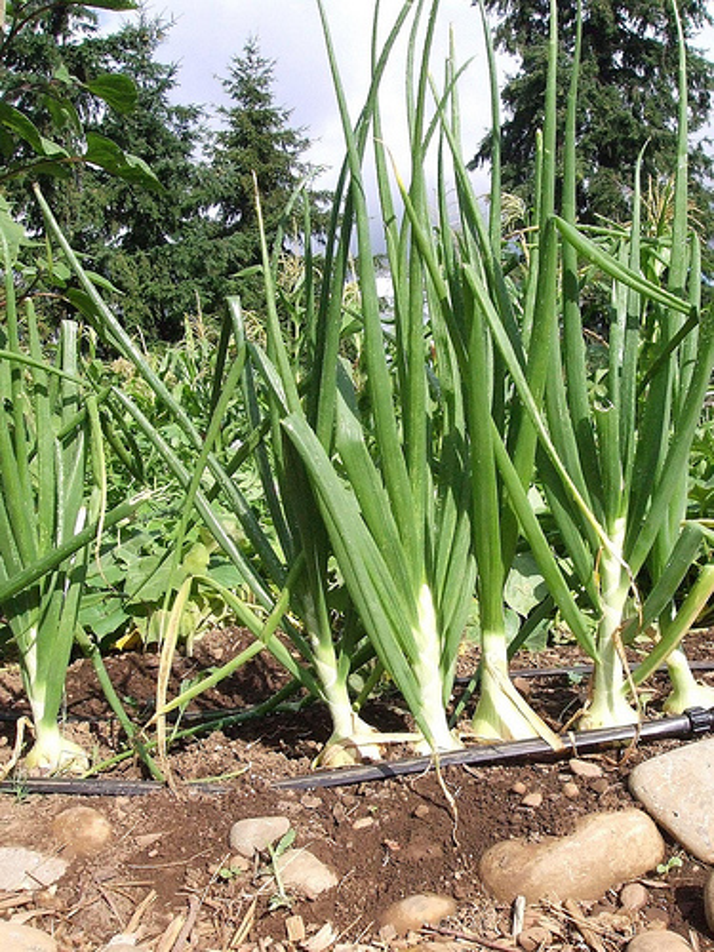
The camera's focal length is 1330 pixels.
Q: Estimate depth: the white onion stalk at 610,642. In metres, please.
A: 1.103m
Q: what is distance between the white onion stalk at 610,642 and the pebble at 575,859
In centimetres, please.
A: 20.4cm
